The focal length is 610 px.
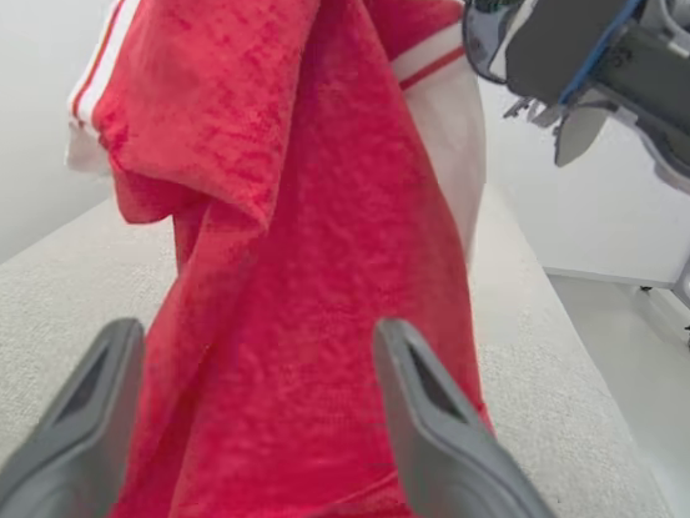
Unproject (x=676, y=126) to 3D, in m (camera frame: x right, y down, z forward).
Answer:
(0.096, -0.038, 0.189)

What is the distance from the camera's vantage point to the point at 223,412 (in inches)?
8.72

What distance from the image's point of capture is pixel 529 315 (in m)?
0.522

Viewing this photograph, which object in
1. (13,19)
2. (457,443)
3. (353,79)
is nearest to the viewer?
(457,443)

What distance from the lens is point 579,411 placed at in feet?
1.326

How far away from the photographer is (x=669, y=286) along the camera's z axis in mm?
1569

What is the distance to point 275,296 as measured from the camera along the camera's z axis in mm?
221

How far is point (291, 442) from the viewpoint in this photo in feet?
0.735

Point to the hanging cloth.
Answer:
(280, 240)

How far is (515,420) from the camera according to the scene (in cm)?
37.3

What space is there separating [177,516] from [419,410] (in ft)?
0.589

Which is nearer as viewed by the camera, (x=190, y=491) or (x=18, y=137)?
(x=190, y=491)

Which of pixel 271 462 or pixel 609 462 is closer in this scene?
pixel 271 462

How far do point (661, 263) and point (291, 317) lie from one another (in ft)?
5.039

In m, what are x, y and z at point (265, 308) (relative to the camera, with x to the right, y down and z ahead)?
(-0.030, 0.018, 0.220)

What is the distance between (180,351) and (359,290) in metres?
0.068

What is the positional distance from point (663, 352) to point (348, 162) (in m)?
1.339

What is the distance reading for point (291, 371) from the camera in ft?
0.731
